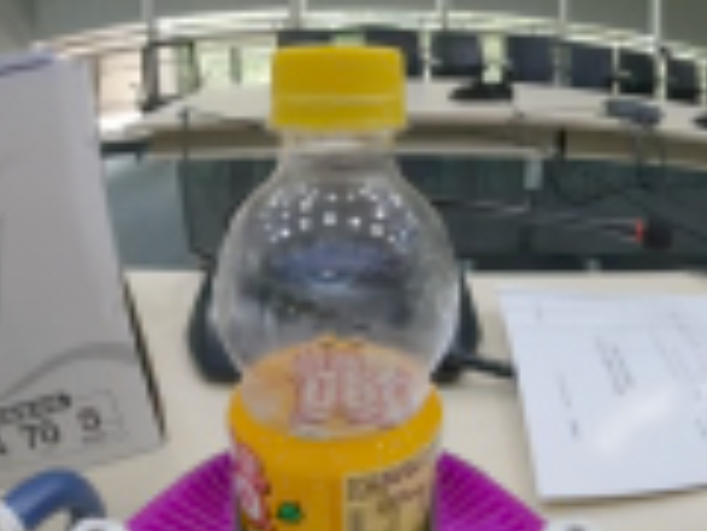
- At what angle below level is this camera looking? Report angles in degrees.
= 26
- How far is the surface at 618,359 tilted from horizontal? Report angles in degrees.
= 4
